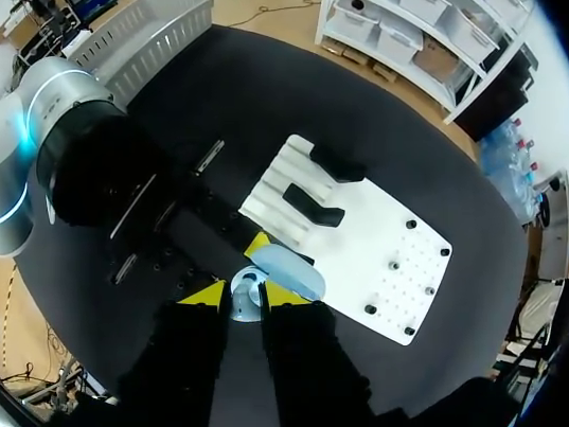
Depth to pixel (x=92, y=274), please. 21.8 cm or so.
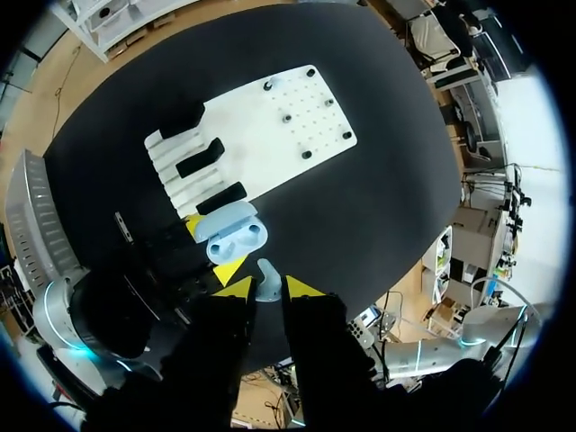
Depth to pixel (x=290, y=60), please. 24.5 cm or so.
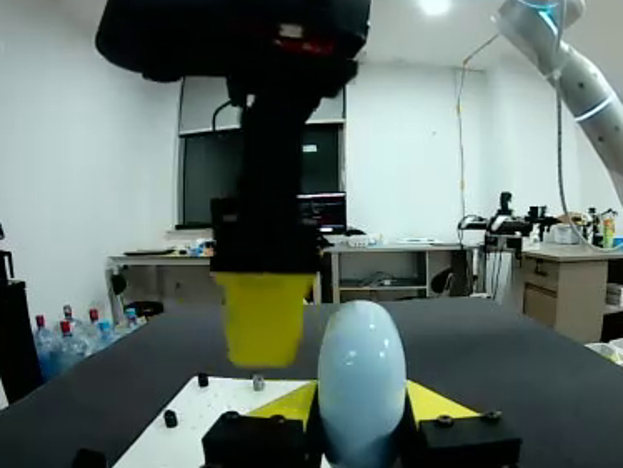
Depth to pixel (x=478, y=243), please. 222.6 cm or so.
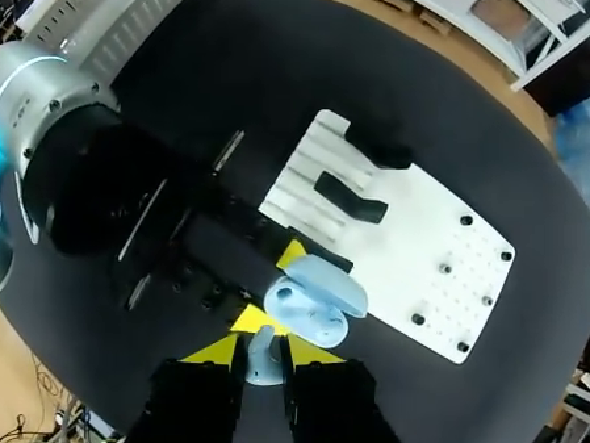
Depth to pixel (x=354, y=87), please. 28.8 cm or so.
